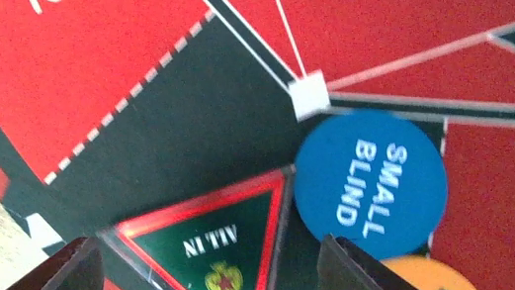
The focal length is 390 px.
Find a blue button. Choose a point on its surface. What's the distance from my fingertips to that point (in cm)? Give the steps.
Where the fingertips would meet: at (210, 260), depth ≈ 9.5 cm
Blue button: at (371, 179), depth ≈ 12.5 cm
Forward = object depth − fingertip depth = 12.5 − 9.5 = 3.0 cm
Right of the fingertips ≈ 5.3 cm
Down from the fingertips ≈ -1.5 cm
Straight-line distance = √(forward² + right² + down²) = √(3.0² + 5.3² + (-1.5)²) = 6.3 cm
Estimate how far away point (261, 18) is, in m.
0.136
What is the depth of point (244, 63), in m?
0.136
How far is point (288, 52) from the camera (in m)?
0.134
